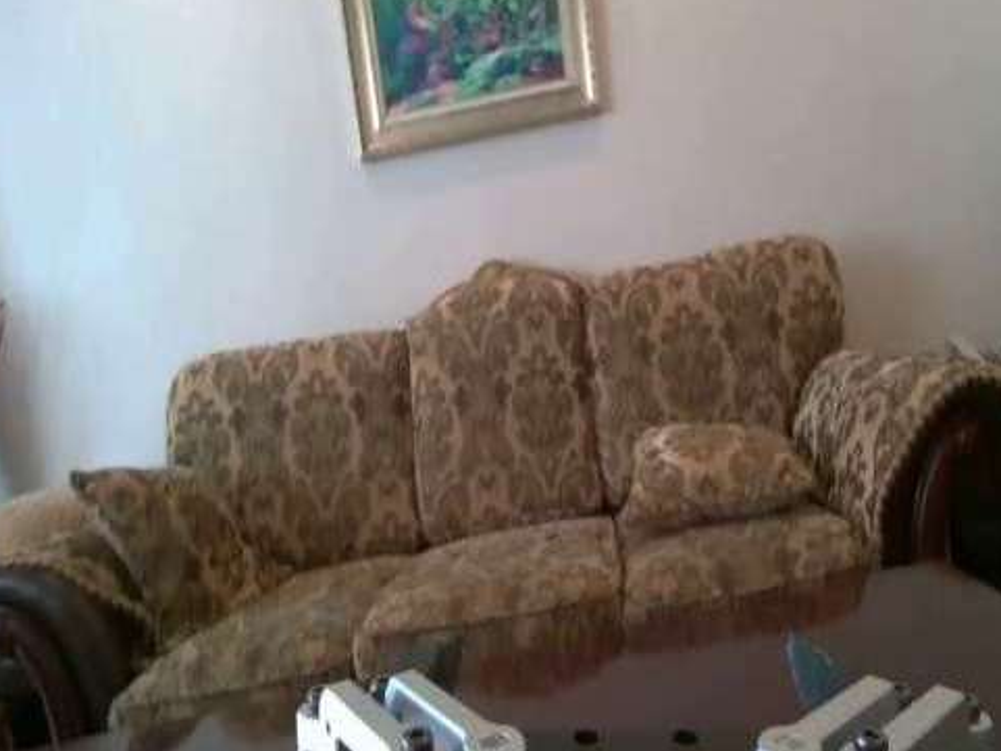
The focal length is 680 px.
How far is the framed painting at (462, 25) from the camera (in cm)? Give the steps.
Physical span: about 78.6 cm
Endpoints: (348, 40), (592, 10)
Apparent span = sqrt((592 - 348)^2 + (40 - 10)^2) = 246 px
Distance = focal length * physical span / apparent span = 680 * 78.6 / 246 = 217.3 cm
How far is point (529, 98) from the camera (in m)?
2.19
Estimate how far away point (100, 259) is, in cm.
225.7
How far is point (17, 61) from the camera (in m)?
2.21
